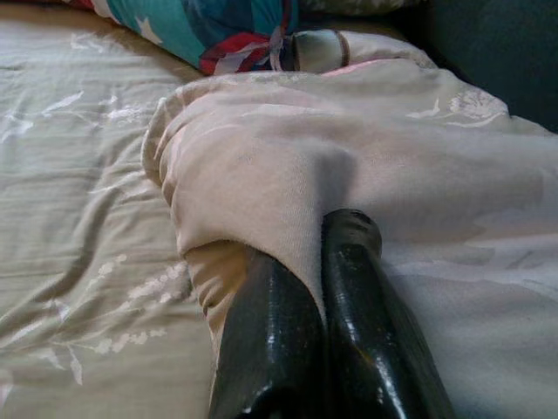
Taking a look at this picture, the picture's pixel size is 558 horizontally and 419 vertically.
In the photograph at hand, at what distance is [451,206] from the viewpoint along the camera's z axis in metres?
0.12

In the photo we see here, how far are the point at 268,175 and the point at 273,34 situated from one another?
0.54 metres

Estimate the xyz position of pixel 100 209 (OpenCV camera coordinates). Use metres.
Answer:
(-0.228, 0.001, 0.443)

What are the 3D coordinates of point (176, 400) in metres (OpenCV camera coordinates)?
(-0.091, 0.168, 0.307)

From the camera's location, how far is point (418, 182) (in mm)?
115

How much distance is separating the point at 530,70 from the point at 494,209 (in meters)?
0.55

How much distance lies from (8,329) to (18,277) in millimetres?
60

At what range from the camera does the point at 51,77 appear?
0.61 m

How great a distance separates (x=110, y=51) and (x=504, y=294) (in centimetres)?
75.4

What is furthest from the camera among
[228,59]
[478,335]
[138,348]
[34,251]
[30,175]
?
[228,59]

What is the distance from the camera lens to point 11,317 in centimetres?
34.5

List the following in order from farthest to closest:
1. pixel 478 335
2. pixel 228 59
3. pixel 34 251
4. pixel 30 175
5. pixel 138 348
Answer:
pixel 228 59, pixel 30 175, pixel 34 251, pixel 138 348, pixel 478 335

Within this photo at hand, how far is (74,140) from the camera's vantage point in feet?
1.70

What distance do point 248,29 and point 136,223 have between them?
0.34m

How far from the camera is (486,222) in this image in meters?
0.12

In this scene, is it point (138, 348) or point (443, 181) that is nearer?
point (443, 181)

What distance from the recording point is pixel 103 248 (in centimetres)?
40.7

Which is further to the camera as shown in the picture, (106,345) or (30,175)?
(30,175)

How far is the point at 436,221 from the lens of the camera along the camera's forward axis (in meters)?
0.12

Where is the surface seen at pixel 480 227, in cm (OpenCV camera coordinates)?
(6.8, 0.6, 11.8)

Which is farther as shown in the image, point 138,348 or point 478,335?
point 138,348

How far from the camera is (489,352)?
8.6cm

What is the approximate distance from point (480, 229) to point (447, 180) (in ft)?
0.07
